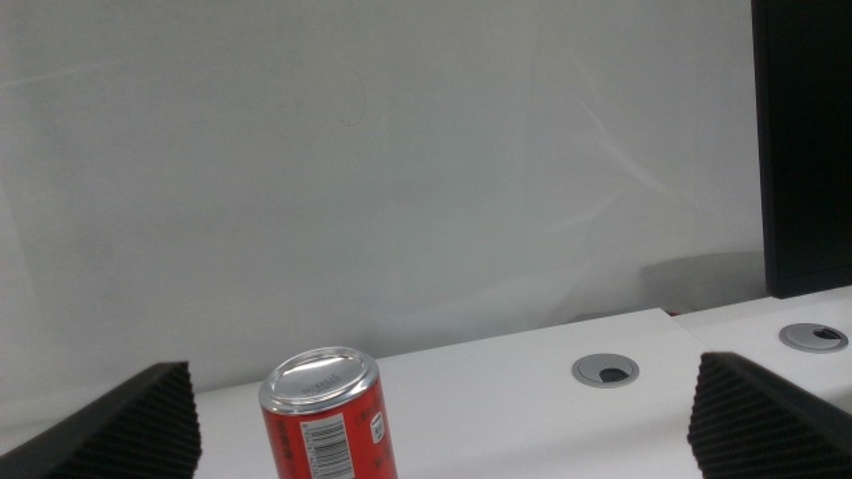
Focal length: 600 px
Along the gripper's pointing direction, how far is the fingertip plane from the can? No need to be exact. Answer in a sentence. The forward offset of the can from the gripper's fingertips along the tool axis is 5 inches.
Horizontal alignment with the can requires moving which way, left or right? Answer in a sentence. The can is positioned to the gripper's left.
